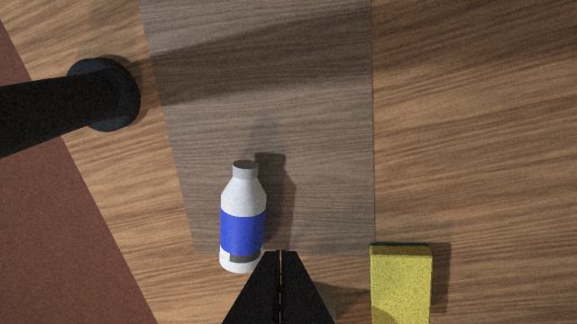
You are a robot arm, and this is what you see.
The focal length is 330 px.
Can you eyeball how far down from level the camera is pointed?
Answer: Roughly 67°
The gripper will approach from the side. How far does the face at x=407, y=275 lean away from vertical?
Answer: Roughly 90°
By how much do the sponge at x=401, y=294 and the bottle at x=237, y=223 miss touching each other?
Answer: Roughly 13.6 centimetres
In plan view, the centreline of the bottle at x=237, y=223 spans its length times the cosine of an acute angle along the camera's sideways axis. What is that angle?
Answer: Roughly 84°
